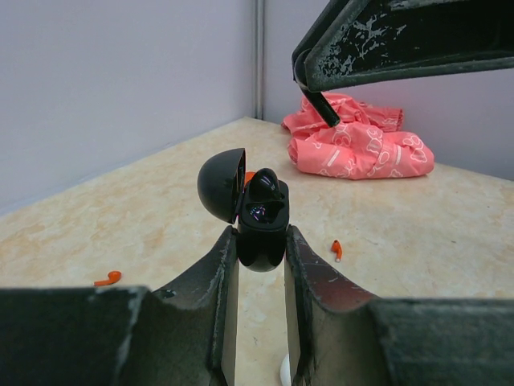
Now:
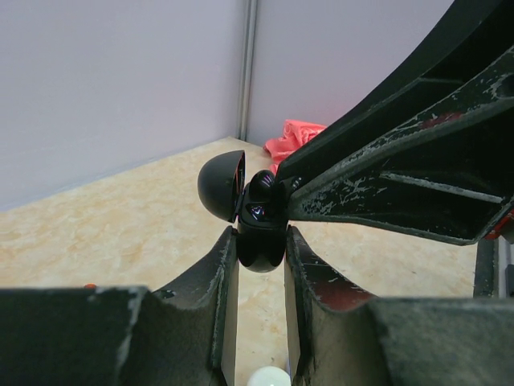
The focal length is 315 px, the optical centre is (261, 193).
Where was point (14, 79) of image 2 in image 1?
[23, 70]
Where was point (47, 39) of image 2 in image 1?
[51, 26]
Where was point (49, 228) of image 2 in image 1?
[71, 219]
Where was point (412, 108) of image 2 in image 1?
moved
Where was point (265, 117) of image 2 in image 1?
[281, 93]
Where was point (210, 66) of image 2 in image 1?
[220, 43]
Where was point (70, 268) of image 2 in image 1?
[94, 256]
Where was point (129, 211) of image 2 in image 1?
[149, 197]
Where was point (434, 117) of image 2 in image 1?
moved
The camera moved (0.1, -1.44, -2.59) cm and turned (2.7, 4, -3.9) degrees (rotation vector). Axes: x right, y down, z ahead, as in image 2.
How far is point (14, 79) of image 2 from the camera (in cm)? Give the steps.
In image 1: (23, 70)
Lens distortion: small
Without the rotation = (23, 70) rotated by (-2.7, -4, 3.9) degrees = (1, 63)
Disparity in y = 63 - 79 = -16 px
Pixels from centre = 63 - 193 = -130 px
Depth = (focal length * move down - pixels from centre * move ahead) / disparity = (315 * (-1.44) - (-130) * (-2.59)) / (-16) = (-453.6 - 336.7) / (-16) = -790.3 / (-16) = 49.4 cm
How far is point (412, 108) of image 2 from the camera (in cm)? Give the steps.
In image 1: it moved, so can't triangulate
Depth by eye ~ 11.7 cm
